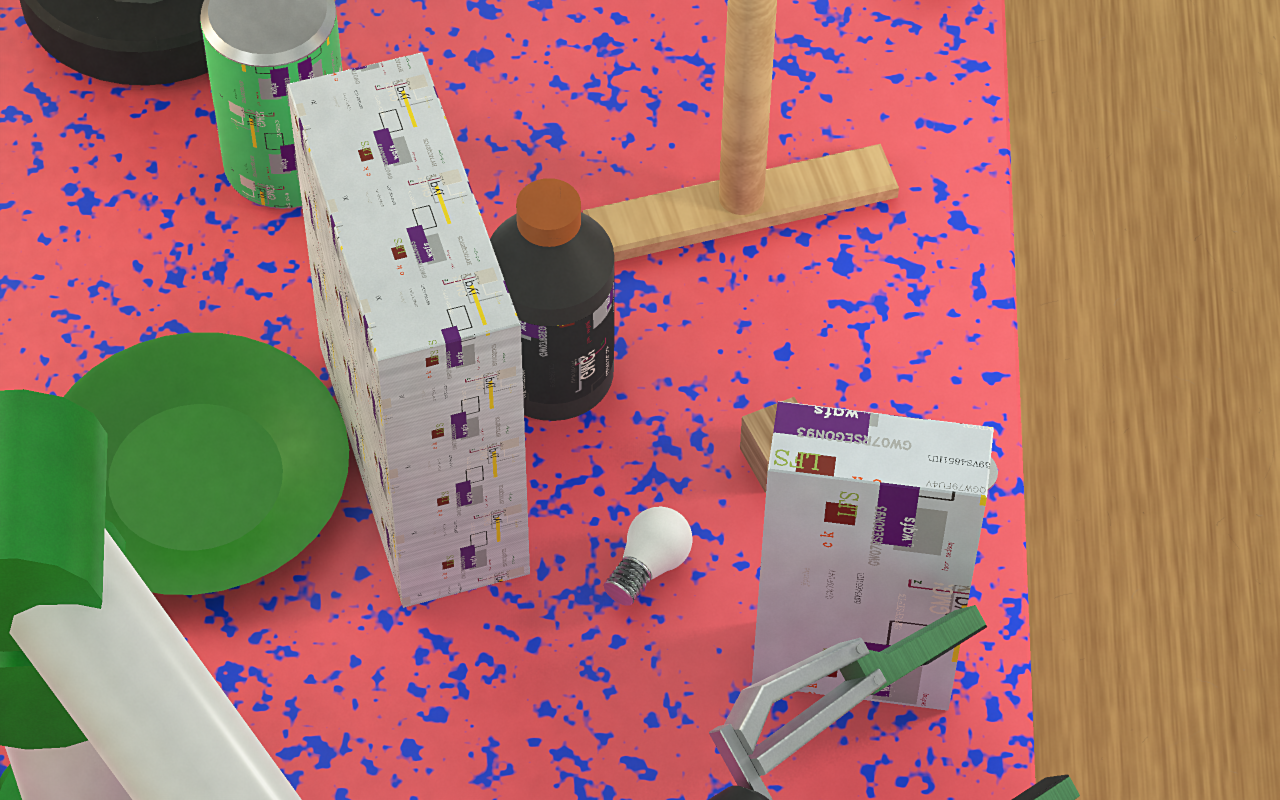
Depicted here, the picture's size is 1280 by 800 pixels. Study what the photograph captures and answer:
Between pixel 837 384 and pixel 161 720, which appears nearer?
pixel 161 720

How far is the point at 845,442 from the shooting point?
1.383m

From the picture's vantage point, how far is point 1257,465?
8.497 ft

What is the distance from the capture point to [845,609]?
57.50 inches

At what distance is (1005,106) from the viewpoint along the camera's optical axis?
1.725 metres

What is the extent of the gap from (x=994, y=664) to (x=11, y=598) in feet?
1.673

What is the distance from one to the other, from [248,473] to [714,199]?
279 mm

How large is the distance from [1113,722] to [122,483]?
108.4 centimetres

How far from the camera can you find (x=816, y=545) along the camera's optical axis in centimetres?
141.9

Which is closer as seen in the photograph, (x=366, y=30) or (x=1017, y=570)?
(x=1017, y=570)

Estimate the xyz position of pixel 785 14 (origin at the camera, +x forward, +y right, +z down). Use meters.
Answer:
(1.759, 0.078, -0.207)

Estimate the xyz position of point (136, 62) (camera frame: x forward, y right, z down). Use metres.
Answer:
(1.707, -0.262, -0.176)

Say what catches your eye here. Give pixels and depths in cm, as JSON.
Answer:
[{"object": "box", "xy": [414, 327], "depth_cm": 138.9}, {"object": "bulb", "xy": [649, 552], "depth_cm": 154.1}]

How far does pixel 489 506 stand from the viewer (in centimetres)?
150.2

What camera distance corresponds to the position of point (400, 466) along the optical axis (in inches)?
57.15

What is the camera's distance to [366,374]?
1442 mm

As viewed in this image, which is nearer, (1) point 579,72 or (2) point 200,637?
(2) point 200,637

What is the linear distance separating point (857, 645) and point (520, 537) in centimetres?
20.9
